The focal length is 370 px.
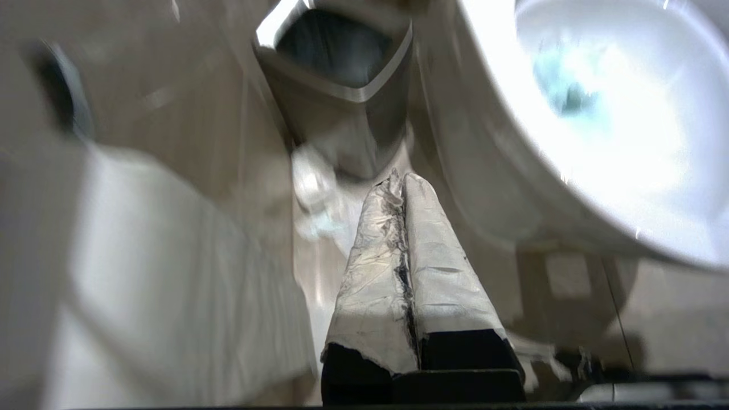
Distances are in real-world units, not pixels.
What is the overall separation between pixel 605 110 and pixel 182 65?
57.6cm

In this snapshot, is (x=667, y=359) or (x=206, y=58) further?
(x=667, y=359)

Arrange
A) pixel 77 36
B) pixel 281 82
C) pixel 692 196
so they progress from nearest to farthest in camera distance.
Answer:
pixel 77 36 < pixel 692 196 < pixel 281 82

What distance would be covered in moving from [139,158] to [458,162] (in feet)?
1.84

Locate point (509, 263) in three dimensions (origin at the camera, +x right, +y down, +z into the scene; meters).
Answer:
(0.276, 0.101, 0.718)

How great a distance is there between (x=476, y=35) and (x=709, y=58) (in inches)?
12.54

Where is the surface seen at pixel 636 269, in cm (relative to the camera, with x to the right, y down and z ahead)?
(52.0, 11.2, 70.9)

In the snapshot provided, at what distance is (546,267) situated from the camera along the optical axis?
71.2 cm

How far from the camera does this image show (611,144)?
1.733 feet

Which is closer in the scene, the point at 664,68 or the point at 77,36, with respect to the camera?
the point at 77,36

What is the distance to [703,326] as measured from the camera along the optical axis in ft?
2.19

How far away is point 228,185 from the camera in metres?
0.49

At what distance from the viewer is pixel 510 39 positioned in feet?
1.35

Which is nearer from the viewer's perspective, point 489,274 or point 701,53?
point 701,53

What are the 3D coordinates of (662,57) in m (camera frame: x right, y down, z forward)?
(0.409, -0.214, 0.509)

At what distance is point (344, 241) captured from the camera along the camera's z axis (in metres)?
0.78

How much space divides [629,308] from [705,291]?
0.15 meters

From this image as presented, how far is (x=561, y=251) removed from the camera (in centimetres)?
72.6

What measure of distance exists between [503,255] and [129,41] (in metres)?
0.67

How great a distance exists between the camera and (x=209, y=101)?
0.45 meters

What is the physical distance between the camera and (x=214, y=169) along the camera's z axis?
454 millimetres

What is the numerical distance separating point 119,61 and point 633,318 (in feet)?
2.79

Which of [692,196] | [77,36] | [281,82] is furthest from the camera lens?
[281,82]
